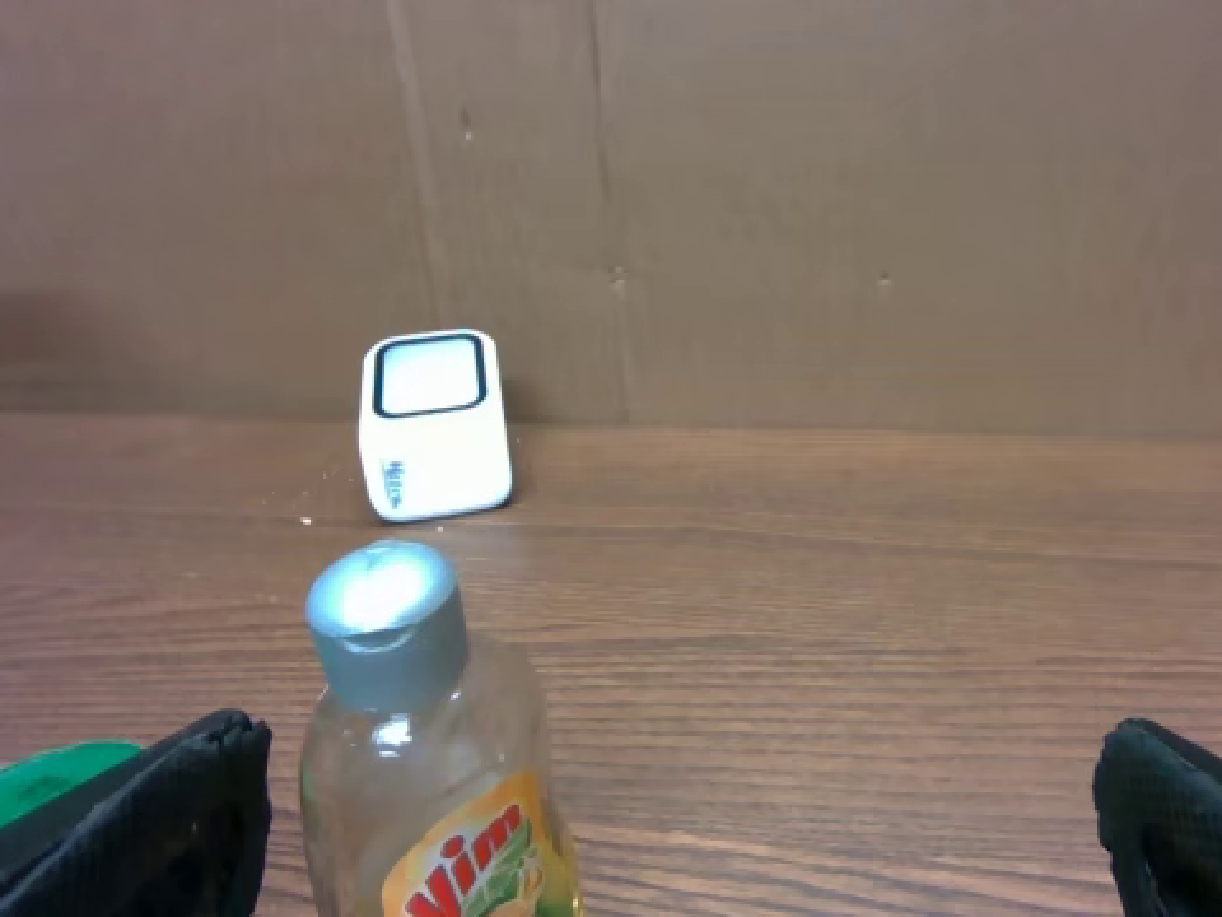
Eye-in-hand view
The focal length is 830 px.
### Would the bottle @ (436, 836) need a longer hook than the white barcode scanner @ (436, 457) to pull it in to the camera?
No.

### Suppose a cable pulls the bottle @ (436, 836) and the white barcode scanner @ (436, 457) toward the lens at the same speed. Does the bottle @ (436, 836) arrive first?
Yes.

